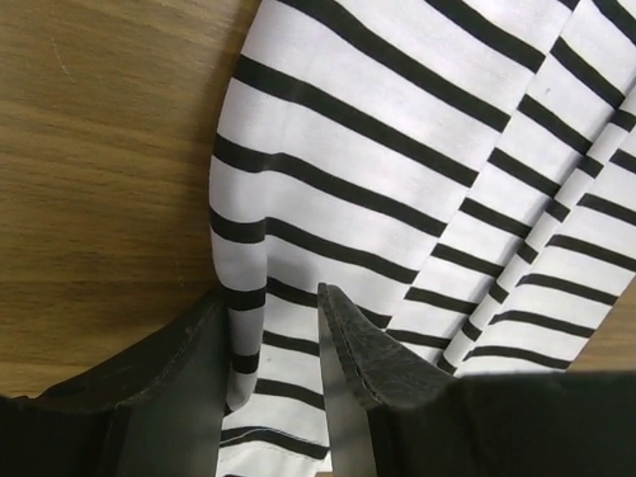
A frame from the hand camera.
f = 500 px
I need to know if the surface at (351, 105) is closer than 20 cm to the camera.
yes
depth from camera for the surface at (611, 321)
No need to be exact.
26 cm
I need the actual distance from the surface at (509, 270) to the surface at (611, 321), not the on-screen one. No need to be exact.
11 cm
